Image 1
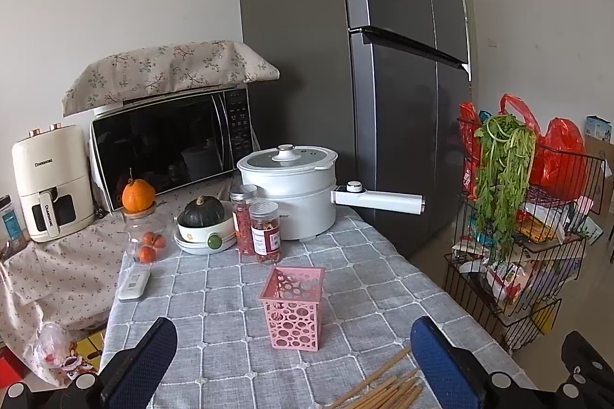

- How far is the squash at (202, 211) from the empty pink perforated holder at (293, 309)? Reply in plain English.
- The distance is about 37.8 cm.
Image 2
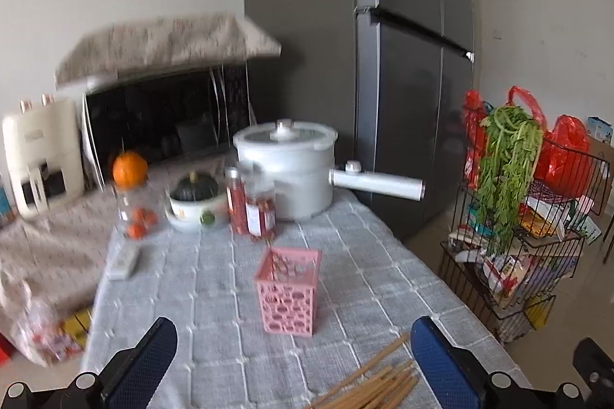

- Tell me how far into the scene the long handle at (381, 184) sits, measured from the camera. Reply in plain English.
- The depth is 58.7 cm.
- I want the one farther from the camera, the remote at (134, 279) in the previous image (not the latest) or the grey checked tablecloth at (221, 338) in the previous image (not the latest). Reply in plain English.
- I think the remote.
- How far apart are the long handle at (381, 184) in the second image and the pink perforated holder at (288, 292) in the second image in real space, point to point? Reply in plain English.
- I'd say 35.8 cm.
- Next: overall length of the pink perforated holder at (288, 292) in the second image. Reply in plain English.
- It's 12.1 cm long.
